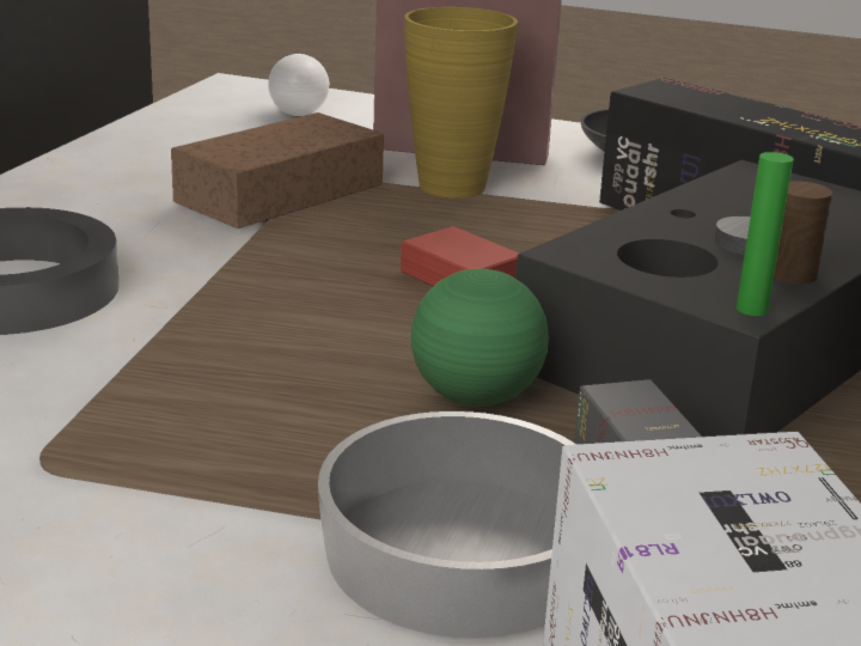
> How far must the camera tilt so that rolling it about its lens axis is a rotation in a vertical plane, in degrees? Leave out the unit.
25
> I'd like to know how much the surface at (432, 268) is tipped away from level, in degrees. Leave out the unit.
90
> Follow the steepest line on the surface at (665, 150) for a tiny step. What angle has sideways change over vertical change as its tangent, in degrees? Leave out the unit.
0
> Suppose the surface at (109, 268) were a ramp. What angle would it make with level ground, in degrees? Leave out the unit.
90
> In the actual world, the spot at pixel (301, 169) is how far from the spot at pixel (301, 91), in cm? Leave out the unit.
17.9
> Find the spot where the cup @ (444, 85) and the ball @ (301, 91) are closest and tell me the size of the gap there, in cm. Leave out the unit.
13.6
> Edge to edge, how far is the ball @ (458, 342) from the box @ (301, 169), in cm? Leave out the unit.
19.5
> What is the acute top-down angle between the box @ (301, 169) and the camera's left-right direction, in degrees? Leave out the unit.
48
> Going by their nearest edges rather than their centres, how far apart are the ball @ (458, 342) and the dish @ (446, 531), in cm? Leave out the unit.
3.5
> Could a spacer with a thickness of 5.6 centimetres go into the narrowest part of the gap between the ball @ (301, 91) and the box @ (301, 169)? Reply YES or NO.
YES
